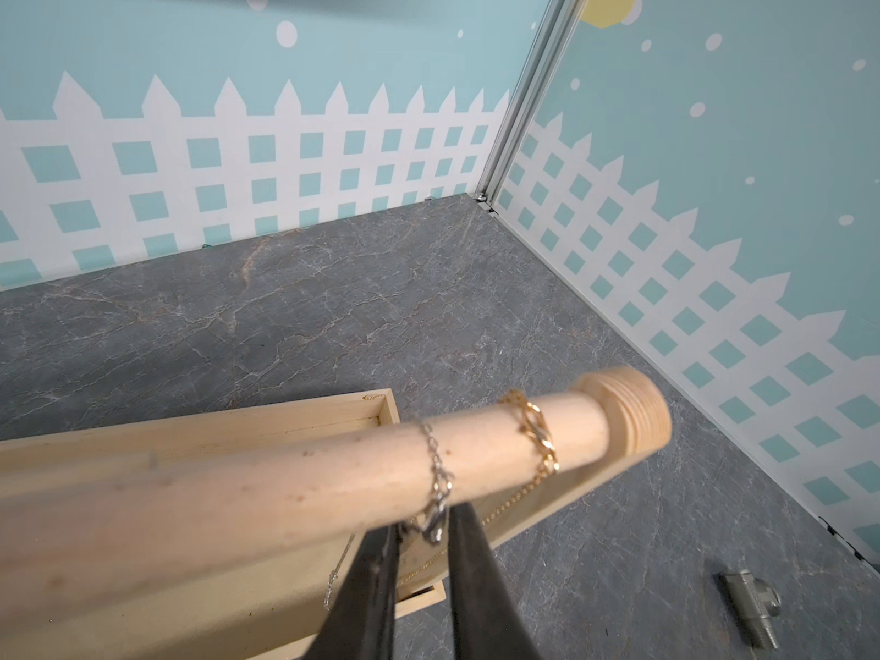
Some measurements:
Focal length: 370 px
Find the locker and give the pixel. Not in view.
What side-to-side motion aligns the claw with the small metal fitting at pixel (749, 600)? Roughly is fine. 0.29 m to the right.
